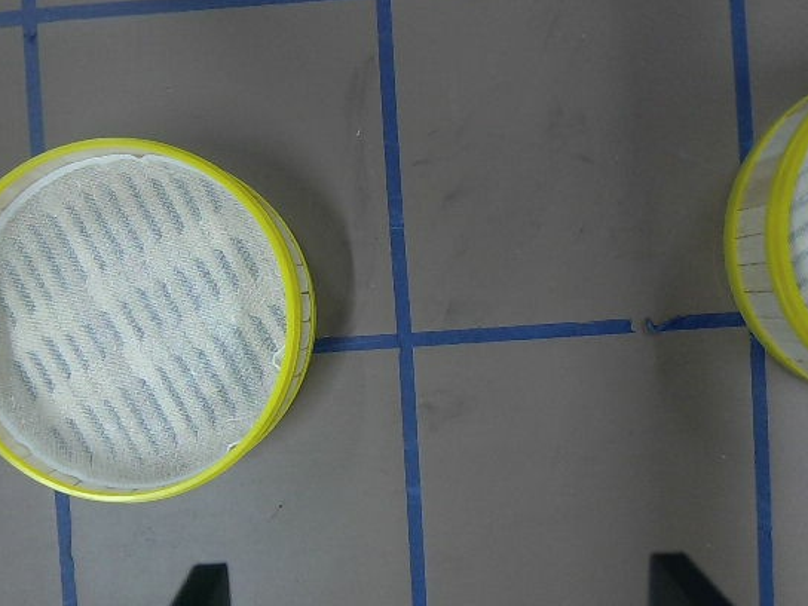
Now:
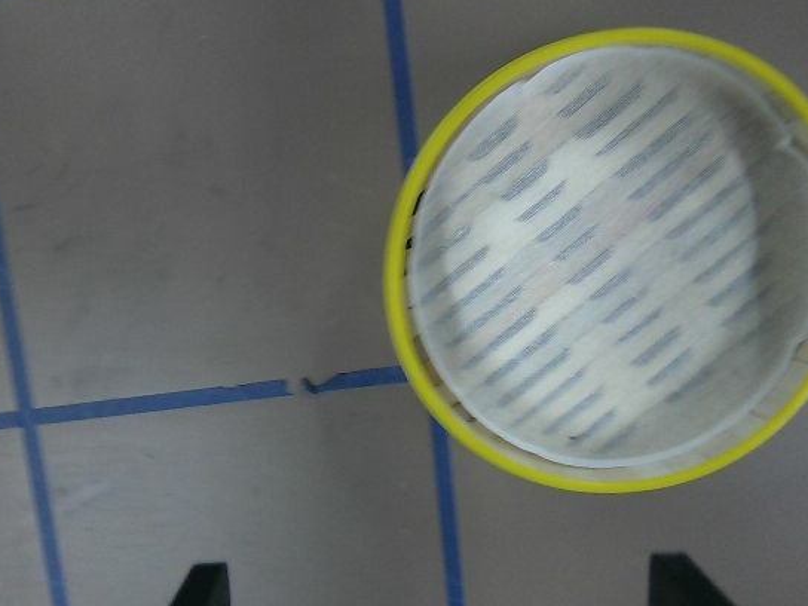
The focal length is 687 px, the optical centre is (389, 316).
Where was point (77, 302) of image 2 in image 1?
[459, 243]
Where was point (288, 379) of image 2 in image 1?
[633, 319]
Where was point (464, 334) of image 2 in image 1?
[804, 280]
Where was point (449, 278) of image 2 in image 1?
[795, 233]
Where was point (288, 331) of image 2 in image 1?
[636, 277]
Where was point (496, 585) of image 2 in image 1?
[799, 509]
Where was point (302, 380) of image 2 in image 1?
[645, 321]
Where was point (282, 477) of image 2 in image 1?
[621, 403]
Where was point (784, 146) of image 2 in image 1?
out of view
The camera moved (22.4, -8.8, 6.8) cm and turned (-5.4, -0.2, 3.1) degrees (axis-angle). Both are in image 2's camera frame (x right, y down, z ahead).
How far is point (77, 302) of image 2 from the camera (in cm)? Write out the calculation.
In image 1: (459, 243)
Lens distortion: small
With the camera's turn undone = (459, 243) rotated by (5.4, 0.2, -3.1) degrees = (457, 173)
Parallax in x = 457 - 77 = 380 px
Pixels from centre = 457 - 389 = 68 px
Depth = (focal length * move right - pixels from centre * move ahead) / parallax = (687 * 22.4 - 68 * 6.8) / 380 = (15388.8 - 462.4) / 380 = 14926.4 / 380 = 39.3 cm
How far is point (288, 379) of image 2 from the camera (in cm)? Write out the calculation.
In image 1: (633, 319)
Lens distortion: small
With the camera's turn undone = (633, 319) rotated by (5.4, 0.2, -3.1) degrees = (635, 241)
Parallax in x = 635 - 288 = 347 px
Pixels from centre = 635 - 389 = 246 px
Depth = (focal length * move right - pixels from centre * move ahead) / parallax = (687 * 22.4 - 246 * 6.8) / 347 = (15388.8 - 1672.8) / 347 = 13716 / 347 = 39.5 cm
